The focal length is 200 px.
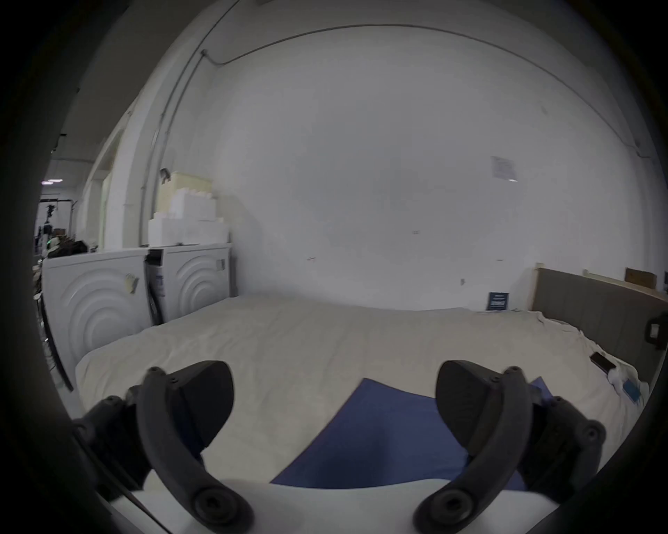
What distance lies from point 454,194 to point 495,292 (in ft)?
2.299

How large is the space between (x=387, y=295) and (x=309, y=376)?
31.98 inches

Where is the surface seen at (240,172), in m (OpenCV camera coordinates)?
(-0.748, -0.762, 1.342)

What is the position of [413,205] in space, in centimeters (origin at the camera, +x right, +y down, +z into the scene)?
(47.8, -37.5, 109.4)

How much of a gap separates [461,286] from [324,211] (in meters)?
0.994

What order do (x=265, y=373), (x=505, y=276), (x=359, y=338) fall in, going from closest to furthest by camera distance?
(x=265, y=373), (x=359, y=338), (x=505, y=276)

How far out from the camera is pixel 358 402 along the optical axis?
392 millimetres

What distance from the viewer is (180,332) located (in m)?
0.600

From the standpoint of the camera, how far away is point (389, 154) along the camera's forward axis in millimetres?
1086

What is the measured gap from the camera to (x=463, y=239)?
1.043m

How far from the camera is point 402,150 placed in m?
1.063

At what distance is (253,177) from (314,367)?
4.506ft

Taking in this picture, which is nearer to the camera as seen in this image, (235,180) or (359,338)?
(359,338)

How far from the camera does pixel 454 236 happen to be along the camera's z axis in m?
1.055

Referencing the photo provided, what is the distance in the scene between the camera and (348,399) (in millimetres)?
404

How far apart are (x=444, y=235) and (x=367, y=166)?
64.3cm

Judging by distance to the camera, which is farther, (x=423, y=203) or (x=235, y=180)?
(x=235, y=180)

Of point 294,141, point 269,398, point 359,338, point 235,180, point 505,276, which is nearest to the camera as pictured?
point 269,398

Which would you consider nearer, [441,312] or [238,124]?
[441,312]

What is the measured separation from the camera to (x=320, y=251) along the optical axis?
1257 mm

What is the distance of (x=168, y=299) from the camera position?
77.1 cm

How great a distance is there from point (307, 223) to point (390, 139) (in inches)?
31.13

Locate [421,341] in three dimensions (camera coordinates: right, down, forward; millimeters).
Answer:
(338, 288, 691)
